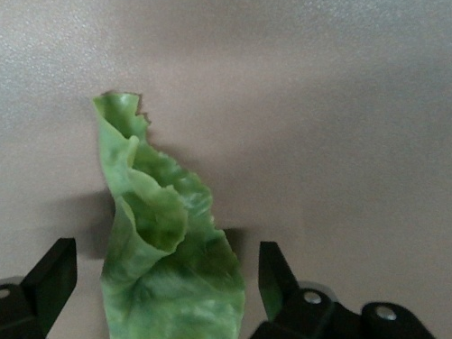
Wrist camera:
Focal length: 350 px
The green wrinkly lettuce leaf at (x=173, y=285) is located 0.013 metres from the end effector's fingertips.
